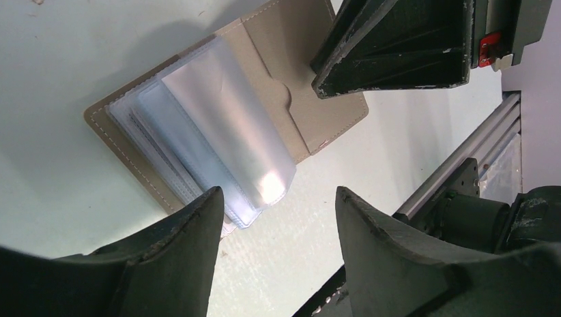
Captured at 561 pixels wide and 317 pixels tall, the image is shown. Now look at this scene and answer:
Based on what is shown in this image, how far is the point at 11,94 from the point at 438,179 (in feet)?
1.270

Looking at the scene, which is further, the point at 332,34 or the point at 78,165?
the point at 332,34

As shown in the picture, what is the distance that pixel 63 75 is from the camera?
13.3 centimetres

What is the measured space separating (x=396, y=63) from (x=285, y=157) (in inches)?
3.37

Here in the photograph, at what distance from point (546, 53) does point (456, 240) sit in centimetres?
36.9

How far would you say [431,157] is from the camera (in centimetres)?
34.7

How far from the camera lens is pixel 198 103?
0.152 metres

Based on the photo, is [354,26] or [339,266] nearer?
[354,26]

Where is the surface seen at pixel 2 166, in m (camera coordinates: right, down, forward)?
(-0.119, 0.003, 0.125)

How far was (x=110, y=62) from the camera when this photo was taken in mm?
144

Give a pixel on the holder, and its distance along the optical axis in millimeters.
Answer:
(278,41), 179 millimeters

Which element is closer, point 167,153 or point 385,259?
point 385,259

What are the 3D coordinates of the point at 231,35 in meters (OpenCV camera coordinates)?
(-0.028, -0.070, 0.166)

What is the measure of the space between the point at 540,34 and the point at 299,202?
167 mm

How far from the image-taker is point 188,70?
0.148m

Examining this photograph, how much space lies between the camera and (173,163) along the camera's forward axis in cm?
14.8

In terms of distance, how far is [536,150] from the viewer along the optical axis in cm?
53.2

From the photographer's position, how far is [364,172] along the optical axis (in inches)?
10.78
